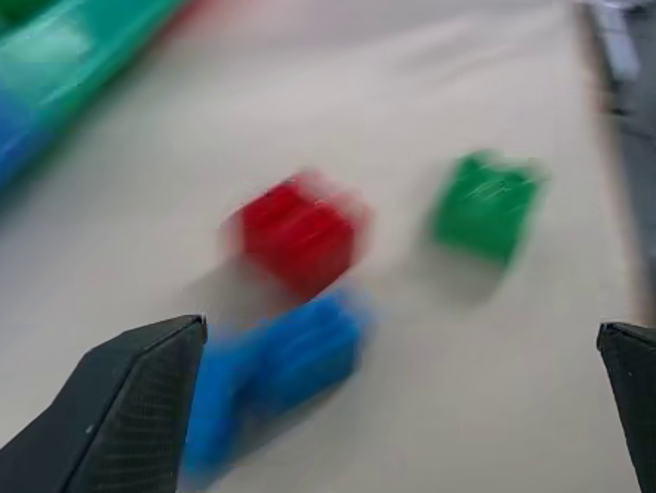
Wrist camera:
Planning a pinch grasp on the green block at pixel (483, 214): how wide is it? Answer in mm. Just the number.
29
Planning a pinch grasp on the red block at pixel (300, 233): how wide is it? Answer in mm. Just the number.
38
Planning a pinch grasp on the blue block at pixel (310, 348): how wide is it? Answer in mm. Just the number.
35
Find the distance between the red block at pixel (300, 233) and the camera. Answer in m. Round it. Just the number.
0.19
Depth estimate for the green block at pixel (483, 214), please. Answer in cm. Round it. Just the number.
20
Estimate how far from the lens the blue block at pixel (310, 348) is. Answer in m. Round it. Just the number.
0.16
